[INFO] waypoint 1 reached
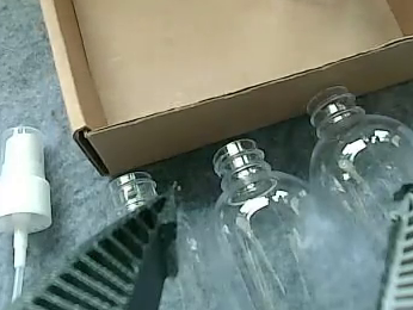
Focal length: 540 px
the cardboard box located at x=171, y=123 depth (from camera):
19.8 centimetres
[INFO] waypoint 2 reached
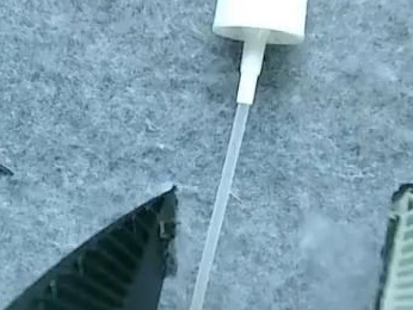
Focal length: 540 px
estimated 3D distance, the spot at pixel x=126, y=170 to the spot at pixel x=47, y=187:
2.5 centimetres
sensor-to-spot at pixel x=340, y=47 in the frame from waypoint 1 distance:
23.8 centimetres
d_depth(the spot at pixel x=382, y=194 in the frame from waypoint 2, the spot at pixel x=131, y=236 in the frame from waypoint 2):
2.6 centimetres
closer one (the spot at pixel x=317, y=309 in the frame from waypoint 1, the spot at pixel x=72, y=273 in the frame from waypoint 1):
The spot at pixel x=72, y=273 in the frame from waypoint 1
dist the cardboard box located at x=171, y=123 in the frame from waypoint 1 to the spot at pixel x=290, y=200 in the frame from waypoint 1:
5.7 centimetres
